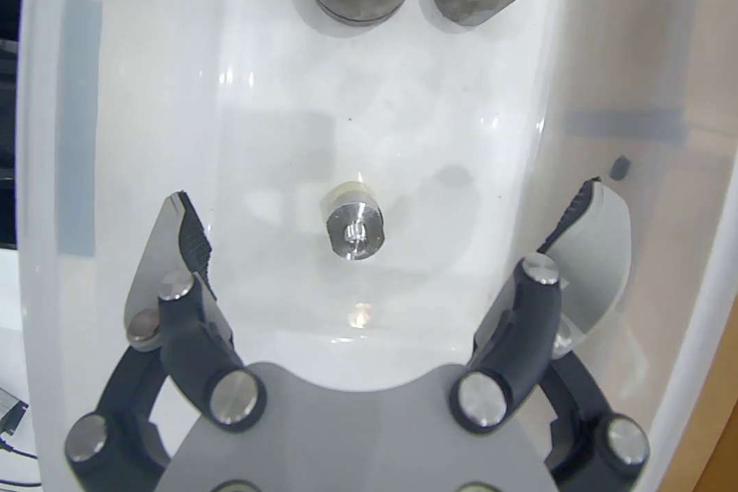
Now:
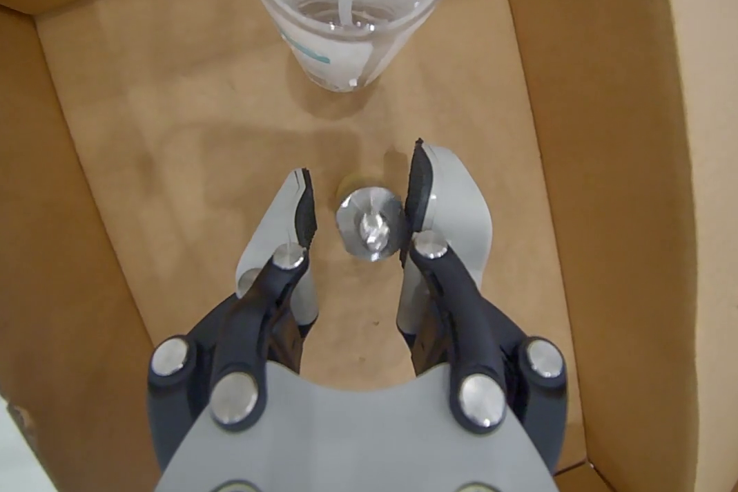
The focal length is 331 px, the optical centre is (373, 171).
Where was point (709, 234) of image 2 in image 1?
out of view
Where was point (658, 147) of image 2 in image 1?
out of view
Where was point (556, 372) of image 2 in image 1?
on the gripper
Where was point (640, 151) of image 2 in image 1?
out of view
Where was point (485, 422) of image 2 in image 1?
on the gripper
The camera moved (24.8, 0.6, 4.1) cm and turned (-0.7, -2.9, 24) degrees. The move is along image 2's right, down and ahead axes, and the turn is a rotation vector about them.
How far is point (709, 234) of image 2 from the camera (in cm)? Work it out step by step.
Match in image 1: out of view, so can't triangulate
Depth ≈ 9.9 cm
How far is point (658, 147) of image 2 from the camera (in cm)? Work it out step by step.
Match in image 1: out of view, so can't triangulate
Depth ≈ 10.0 cm
